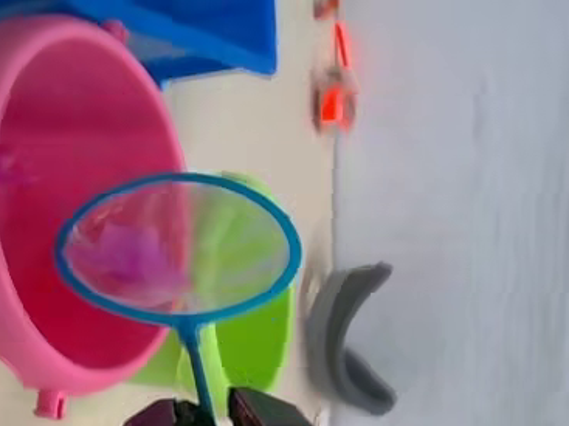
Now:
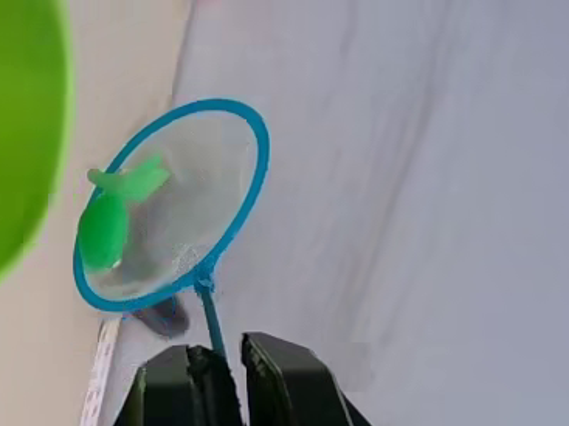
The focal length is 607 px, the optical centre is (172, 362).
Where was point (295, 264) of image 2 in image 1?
[454, 311]
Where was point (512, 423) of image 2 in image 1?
out of view
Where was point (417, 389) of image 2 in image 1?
out of view
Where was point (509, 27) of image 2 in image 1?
out of view
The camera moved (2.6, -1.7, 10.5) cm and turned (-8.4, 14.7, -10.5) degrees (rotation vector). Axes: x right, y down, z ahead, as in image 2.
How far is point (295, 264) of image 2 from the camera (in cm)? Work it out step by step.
Match in image 1: (454, 311)
Lens distortion: small
With the camera's turn undone = (454, 311) rotated by (8.4, -14.7, 10.5) degrees = (297, 263)
Parallax in x = 297 - 295 = 2 px, too small to triangulate
Estimated depth ≈ 60.5 cm
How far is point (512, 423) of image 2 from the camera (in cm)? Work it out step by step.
Match in image 1: out of view, so can't triangulate
Estimated depth ≈ 58.4 cm
